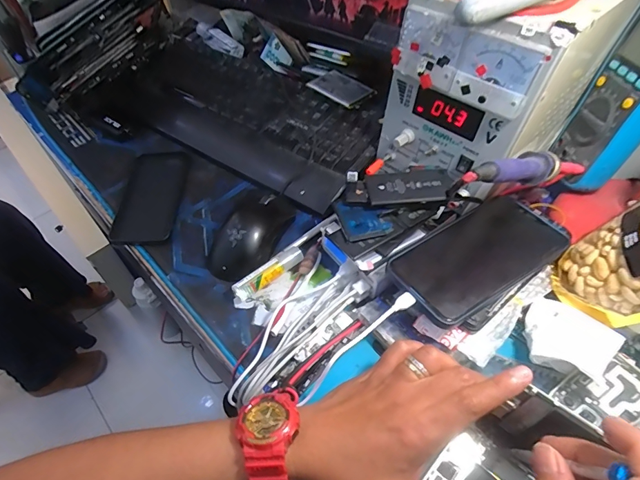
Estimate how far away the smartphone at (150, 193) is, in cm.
51.7
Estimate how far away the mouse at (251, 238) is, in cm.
45.1
